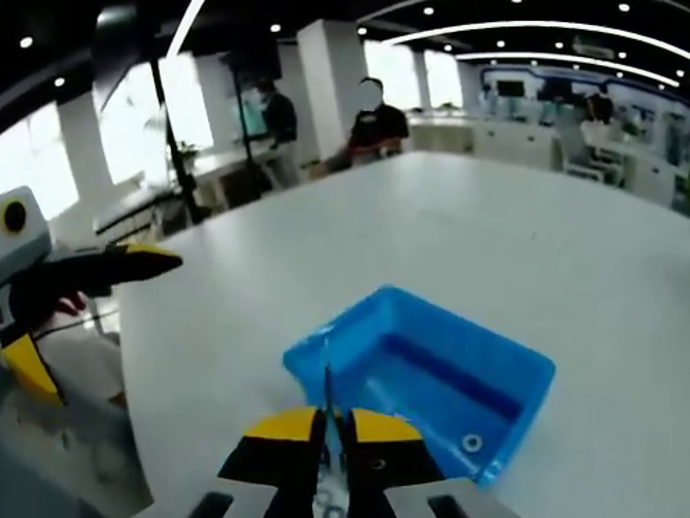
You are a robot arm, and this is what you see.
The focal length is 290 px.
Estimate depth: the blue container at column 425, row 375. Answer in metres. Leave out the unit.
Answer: 0.233
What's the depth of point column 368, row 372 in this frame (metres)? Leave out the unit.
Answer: 0.246
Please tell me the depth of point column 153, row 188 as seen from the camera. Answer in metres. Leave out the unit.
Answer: 0.787
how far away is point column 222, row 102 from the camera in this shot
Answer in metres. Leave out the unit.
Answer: 3.553
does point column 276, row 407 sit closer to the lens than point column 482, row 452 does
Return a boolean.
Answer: False
